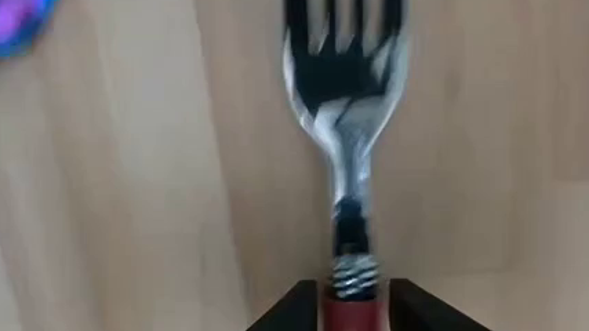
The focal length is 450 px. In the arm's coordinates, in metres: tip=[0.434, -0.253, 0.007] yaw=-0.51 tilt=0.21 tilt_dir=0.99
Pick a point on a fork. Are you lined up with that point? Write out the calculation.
Fork: at (349, 175)
Where the gripper would land: (360, 294)
Error right in the picture ≈ -0.004 m
Error up in the picture ≈ 0.029 m
Picture right, in the arm's axes = (cos(yaw), sin(yaw)) = (cos(-0.51), sin(-0.51)) = (0.873, -0.488)
Picture up, in the arm's axes = (-sin(yaw), cos(yaw)) = (0.488, 0.873)
Move = error right × picture right + error up × picture up = -0.004 × (0.873, -0.488) + 0.029 × (0.488, 0.873) = (0.011, 0.027) m
Goal = tip + move = (0.434, -0.253) + (0.011, 0.027) = (0.445, -0.226) m
Length of the move = √(0.011² + 0.027²) = 0.029 m
Lined up (within 0.02 m)? 0.029 ≥ 0.02, so no
